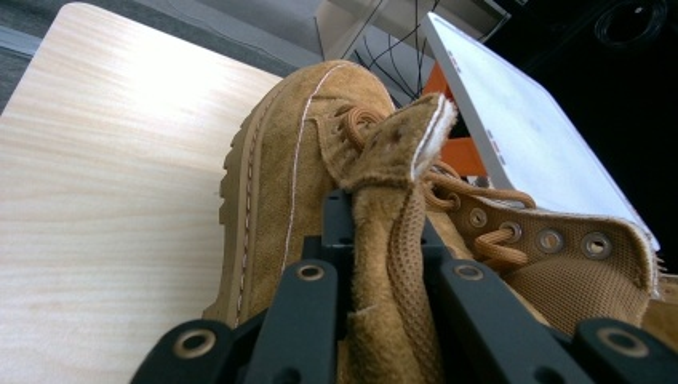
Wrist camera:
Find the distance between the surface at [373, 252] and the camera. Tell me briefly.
The distance between the lens and the surface at [373, 252] is 8.0 centimeters.
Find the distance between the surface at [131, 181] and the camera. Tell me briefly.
The distance between the lens and the surface at [131, 181] is 27.4 centimeters.
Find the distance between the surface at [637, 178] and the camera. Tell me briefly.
The distance between the lens and the surface at [637, 178] is 103.1 centimeters.
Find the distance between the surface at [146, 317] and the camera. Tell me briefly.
The distance between the lens and the surface at [146, 317] is 22.9 centimeters.
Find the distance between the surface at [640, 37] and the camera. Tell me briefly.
The distance between the lens and the surface at [640, 37] is 100.4 centimeters.
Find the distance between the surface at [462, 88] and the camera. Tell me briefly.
The distance between the lens and the surface at [462, 88] is 30.1 centimeters.
